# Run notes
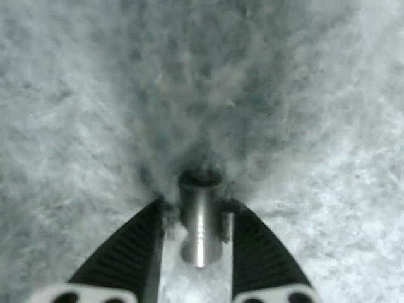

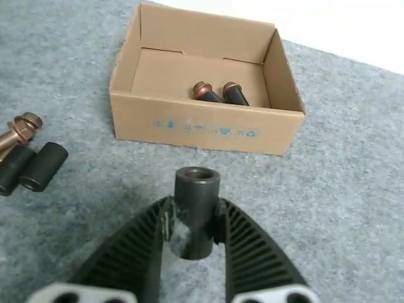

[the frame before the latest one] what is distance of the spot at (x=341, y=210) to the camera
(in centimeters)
About 12.2 centimeters from the camera.
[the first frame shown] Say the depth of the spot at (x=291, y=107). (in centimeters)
Estimated at 10.8 centimeters.
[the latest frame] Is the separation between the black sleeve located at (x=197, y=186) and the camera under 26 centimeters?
Yes.
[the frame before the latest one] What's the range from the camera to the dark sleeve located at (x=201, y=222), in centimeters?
The depth is 11.3 centimeters.
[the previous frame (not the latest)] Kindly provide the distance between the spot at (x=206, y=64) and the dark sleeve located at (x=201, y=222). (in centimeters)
Straight line: 6.1 centimeters.
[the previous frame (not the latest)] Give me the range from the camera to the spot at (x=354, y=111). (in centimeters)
Roughly 10.9 centimeters.
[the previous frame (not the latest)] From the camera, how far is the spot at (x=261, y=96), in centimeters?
Estimated at 10.8 centimeters.
